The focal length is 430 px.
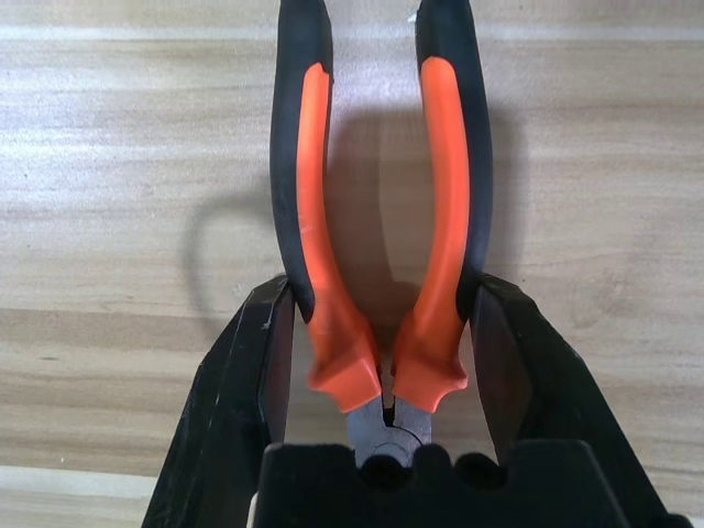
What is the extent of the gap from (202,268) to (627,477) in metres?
0.107

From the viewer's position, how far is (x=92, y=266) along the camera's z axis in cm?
12.9

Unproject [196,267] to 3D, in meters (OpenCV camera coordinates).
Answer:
(-0.044, 0.002, 0.125)

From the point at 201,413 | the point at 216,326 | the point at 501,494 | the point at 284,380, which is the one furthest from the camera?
the point at 216,326

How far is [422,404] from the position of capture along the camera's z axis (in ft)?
0.375

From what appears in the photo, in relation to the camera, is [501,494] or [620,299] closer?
[501,494]

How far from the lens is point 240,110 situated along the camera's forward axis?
0.115m

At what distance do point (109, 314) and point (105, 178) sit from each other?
0.040 metres

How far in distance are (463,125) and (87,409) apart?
0.460ft

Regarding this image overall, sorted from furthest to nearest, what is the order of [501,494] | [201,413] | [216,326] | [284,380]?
[216,326], [284,380], [201,413], [501,494]

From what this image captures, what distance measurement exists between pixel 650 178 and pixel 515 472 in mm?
90

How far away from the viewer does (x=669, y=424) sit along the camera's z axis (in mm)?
124

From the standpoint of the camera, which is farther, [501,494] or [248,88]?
[248,88]

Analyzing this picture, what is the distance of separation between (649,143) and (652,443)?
0.085 m

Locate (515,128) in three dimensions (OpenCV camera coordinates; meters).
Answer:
(0.043, -0.035, 0.112)

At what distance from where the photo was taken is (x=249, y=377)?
0.270 ft

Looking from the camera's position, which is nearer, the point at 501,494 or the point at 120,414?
the point at 501,494

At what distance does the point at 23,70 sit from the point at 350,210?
0.099 metres

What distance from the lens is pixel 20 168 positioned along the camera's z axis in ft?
0.412

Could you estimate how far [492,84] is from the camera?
111mm

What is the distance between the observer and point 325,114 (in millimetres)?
105

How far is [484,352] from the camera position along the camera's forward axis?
0.349 ft

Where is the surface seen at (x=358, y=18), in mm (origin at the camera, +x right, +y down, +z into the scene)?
(2, -62, 111)
